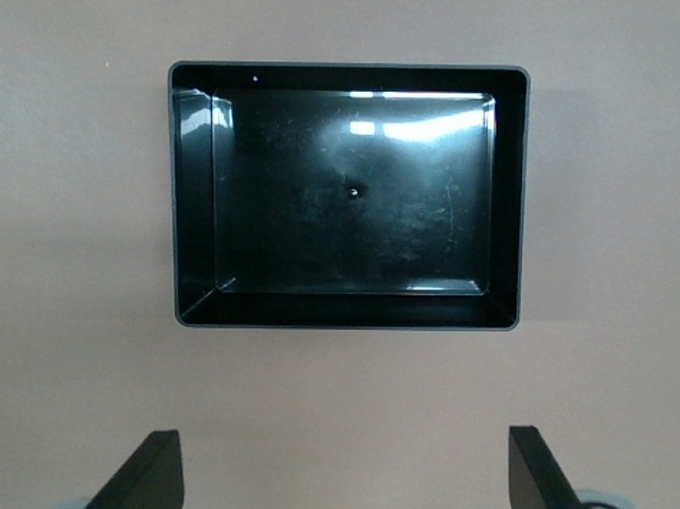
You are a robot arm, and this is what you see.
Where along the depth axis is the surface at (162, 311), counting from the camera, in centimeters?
64.3 centimeters
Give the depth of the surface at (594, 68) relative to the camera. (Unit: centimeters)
55.9 centimeters
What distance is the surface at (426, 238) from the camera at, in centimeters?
60.0 centimeters
